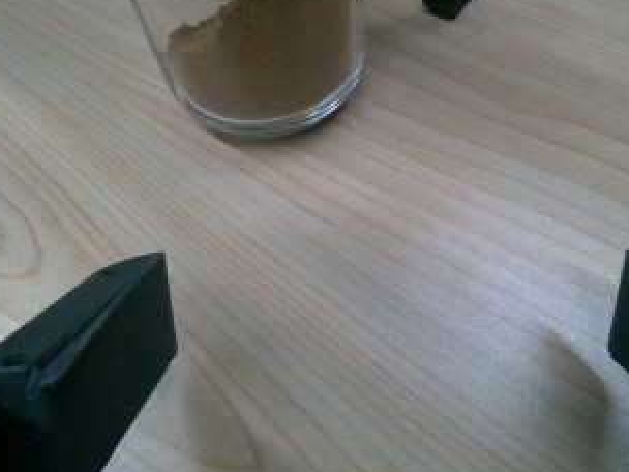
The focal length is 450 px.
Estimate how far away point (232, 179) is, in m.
0.16
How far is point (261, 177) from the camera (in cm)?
15.7
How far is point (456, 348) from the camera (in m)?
0.12
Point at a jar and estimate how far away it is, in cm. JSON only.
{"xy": [265, 48], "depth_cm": 14.0}
